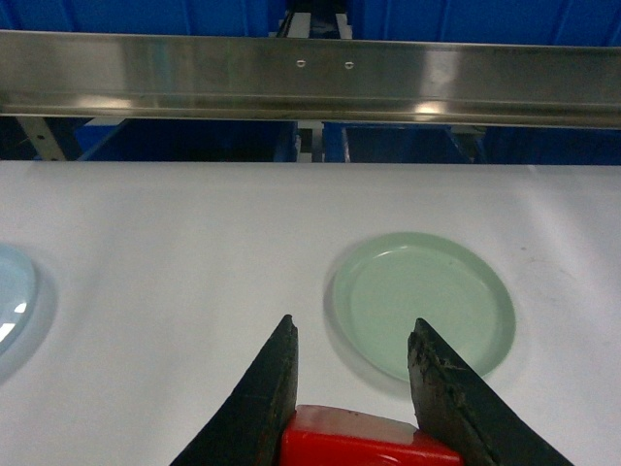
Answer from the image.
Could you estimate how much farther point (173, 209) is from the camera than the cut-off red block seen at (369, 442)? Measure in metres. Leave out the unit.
0.435
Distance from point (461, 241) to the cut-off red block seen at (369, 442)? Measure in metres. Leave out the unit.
0.443
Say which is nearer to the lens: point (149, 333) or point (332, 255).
point (149, 333)
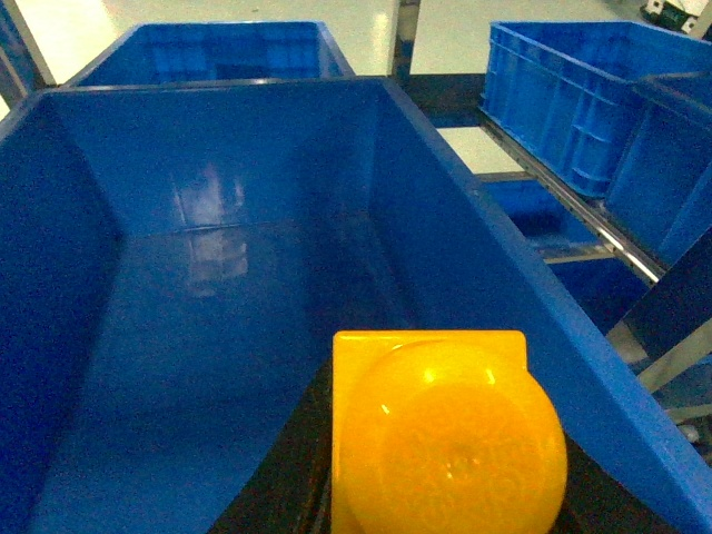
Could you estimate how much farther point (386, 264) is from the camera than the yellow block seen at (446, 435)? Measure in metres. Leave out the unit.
0.448
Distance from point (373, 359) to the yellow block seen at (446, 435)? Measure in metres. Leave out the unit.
0.017
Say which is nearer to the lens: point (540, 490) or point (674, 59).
point (540, 490)
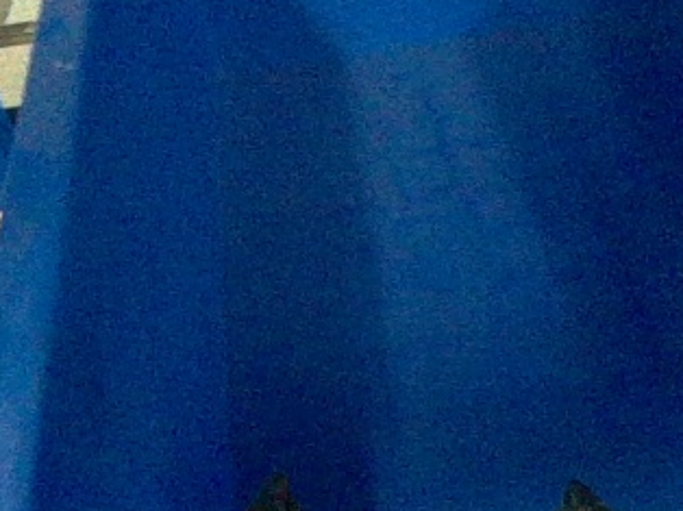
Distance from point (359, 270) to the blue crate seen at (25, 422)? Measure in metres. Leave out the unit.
0.254
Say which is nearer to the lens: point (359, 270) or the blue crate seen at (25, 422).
blue crate seen at (25, 422)
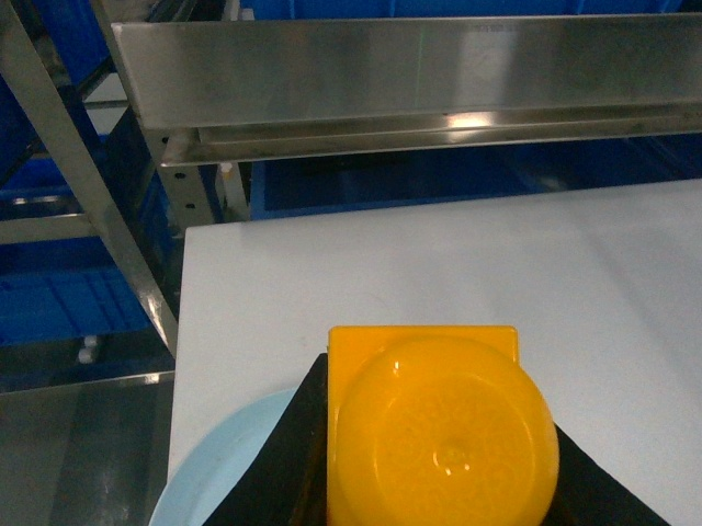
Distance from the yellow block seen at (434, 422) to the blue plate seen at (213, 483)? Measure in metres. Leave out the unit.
0.254
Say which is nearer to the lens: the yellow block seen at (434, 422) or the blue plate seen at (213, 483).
yellow block
